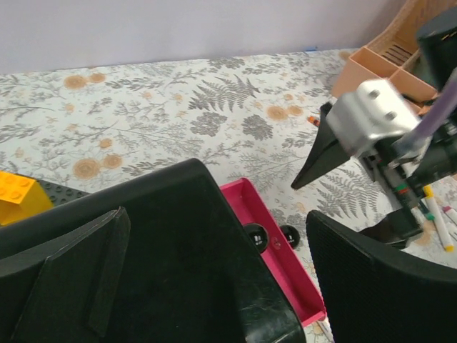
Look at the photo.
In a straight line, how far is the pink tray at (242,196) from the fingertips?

9.3 inches

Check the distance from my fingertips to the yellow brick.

11.0 inches

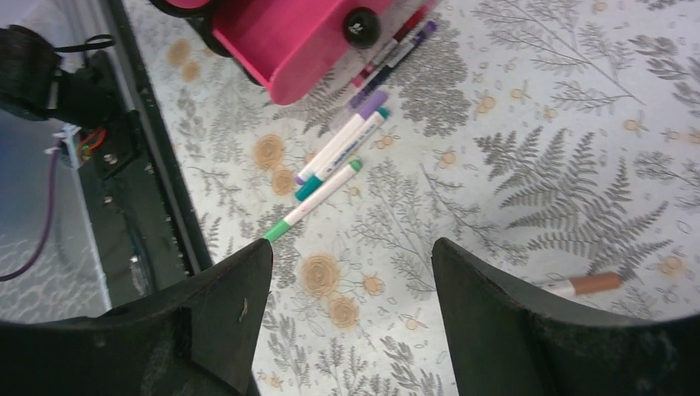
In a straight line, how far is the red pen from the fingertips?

10.3 inches

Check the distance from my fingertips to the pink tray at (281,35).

9.9 inches

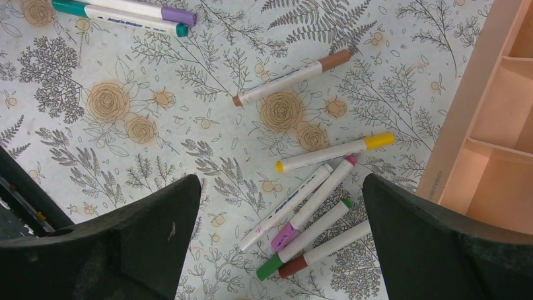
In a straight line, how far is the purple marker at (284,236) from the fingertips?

6.2 inches

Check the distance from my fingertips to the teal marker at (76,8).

10.5 inches

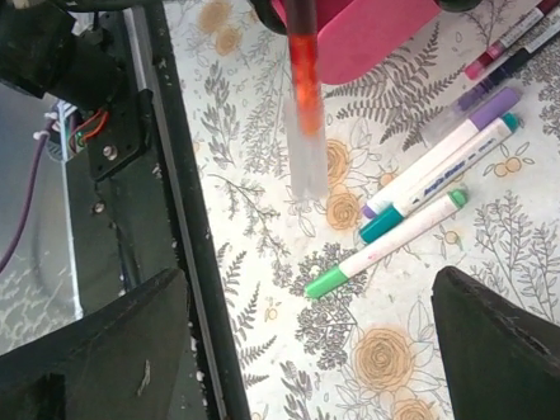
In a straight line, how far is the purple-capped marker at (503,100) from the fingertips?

9.8 inches

